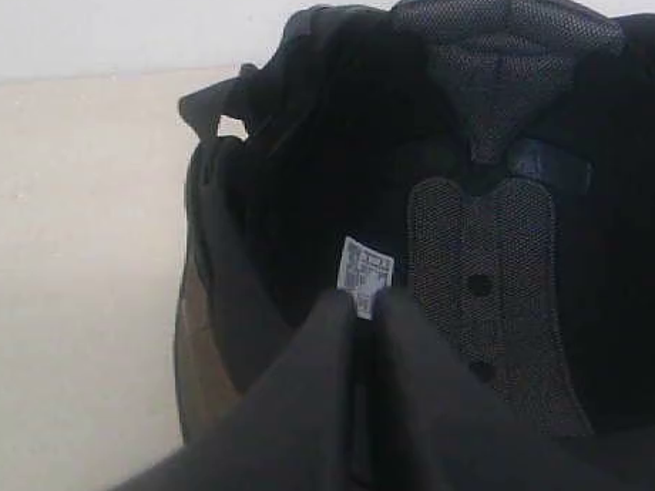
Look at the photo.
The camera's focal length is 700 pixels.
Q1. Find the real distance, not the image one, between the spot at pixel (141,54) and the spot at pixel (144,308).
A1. 35 cm

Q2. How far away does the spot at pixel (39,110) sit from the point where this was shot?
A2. 61 cm

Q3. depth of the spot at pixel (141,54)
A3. 66 cm

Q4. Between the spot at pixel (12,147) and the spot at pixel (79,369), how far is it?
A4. 26 cm

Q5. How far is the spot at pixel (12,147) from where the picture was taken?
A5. 56 cm

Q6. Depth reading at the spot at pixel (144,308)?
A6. 40 cm

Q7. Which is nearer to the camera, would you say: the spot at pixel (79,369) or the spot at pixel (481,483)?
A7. The spot at pixel (481,483)

